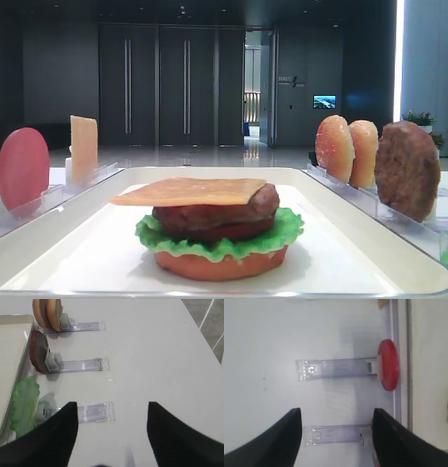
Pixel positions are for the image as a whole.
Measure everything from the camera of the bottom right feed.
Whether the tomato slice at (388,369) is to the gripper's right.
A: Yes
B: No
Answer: A
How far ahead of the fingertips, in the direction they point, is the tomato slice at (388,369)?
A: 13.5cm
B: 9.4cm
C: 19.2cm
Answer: A
